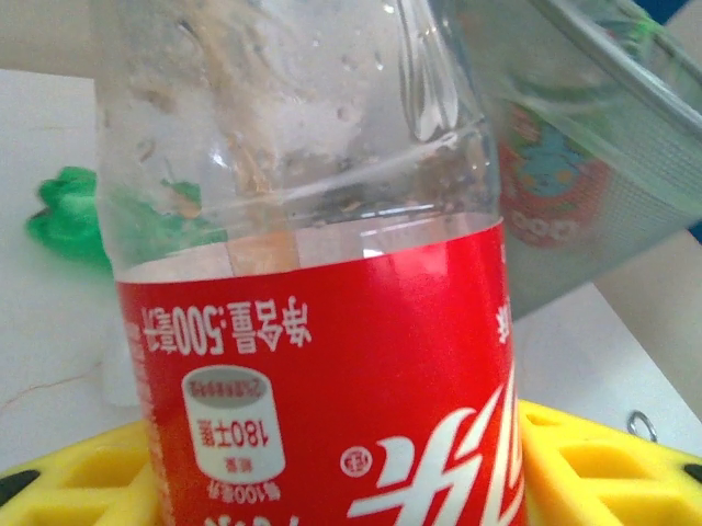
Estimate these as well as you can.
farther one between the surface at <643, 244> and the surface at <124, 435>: surface at <643, 244>
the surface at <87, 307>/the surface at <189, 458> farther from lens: surface at <87, 307>
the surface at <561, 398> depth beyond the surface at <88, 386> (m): 0.205
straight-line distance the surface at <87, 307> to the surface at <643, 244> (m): 0.363
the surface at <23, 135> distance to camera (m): 0.340
